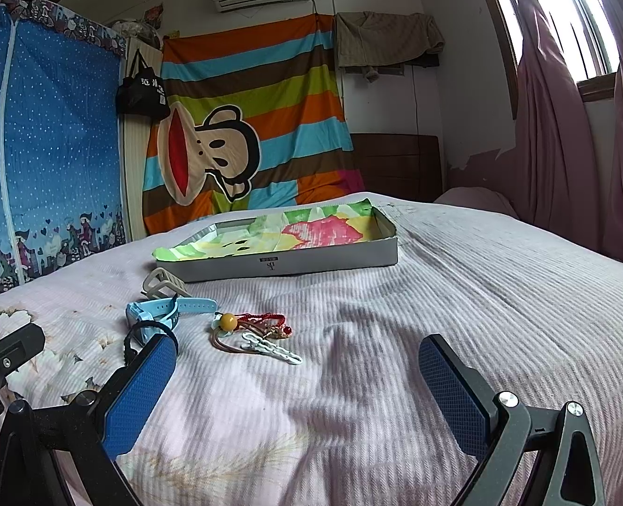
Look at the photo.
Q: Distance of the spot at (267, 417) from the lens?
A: 0.17 m.
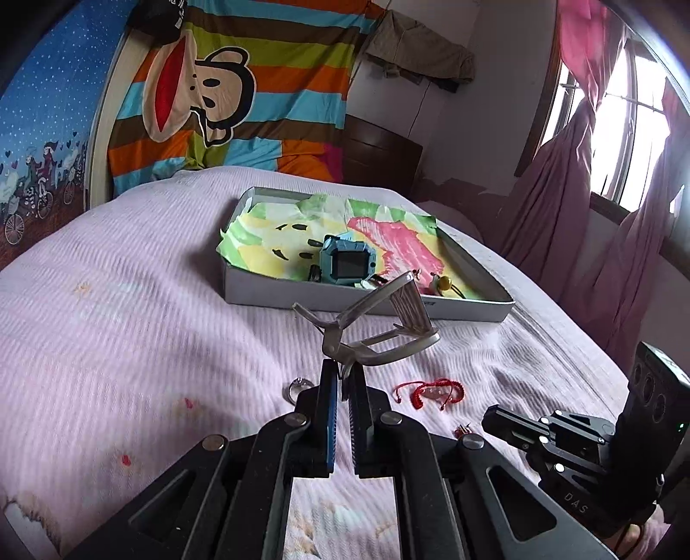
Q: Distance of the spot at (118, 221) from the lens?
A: 0.18 m.
